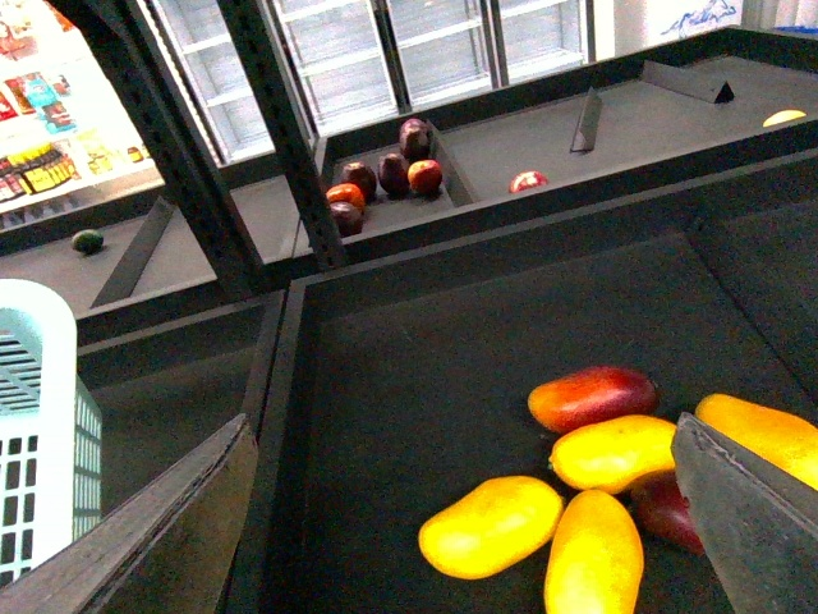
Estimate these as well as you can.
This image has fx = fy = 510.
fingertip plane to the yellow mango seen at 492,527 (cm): 20
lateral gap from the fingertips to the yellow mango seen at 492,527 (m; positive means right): 0.06
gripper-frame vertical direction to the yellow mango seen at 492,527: down
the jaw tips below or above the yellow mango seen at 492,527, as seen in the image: above
